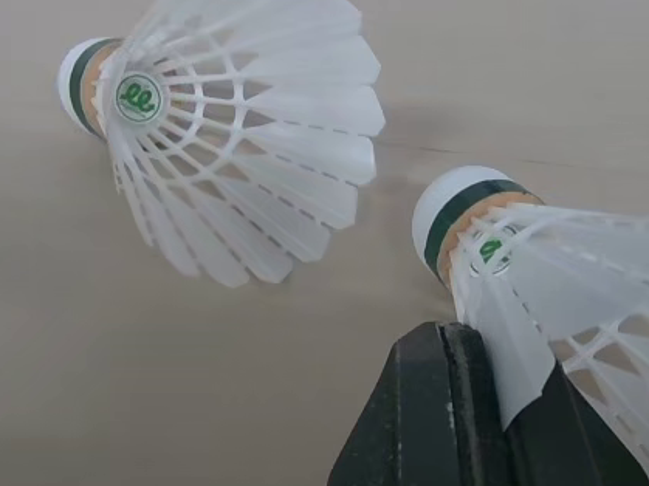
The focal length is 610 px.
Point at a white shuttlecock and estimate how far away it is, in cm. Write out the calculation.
Pixel: (237, 112)
Endpoints: (124, 194), (368, 45)
Size in pixels = √((368 - 124)² + (194 - 45)²) = 286 px
Physical size ≈ 6.6 cm
Depth = focal length · physical size / size in pixels = 610 · 6.6 / 286 = 14.1 cm
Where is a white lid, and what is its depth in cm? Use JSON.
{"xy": [460, 178], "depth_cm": 12.5}
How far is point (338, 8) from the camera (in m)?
0.138
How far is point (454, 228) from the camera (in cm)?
11.4
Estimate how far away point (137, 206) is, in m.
0.137
